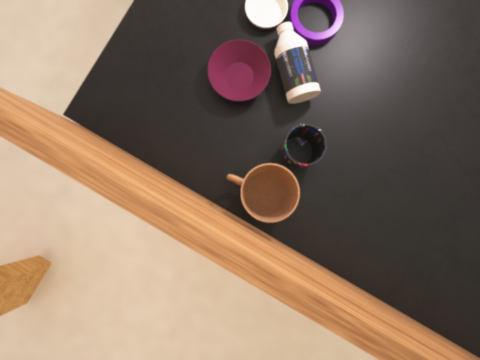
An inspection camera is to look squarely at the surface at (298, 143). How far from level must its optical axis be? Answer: Roughly 90°
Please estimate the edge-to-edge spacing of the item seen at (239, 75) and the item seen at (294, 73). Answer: Roughly 1.4cm
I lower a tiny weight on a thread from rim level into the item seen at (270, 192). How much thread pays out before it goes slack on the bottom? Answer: Roughly 9.9cm
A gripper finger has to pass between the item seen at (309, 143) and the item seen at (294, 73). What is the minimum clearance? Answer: Roughly 5.9cm
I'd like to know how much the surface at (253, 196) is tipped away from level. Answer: Roughly 0°
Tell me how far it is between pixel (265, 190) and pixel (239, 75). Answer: Roughly 23.6cm
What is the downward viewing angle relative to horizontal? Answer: Roughly 86°
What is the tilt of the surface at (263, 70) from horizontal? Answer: Roughly 46°
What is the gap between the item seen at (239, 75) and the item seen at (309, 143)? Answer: Roughly 9.6cm
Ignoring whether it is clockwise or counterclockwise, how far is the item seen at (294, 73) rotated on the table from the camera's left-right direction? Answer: Roughly 75°
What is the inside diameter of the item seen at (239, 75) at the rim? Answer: Roughly 11.8cm
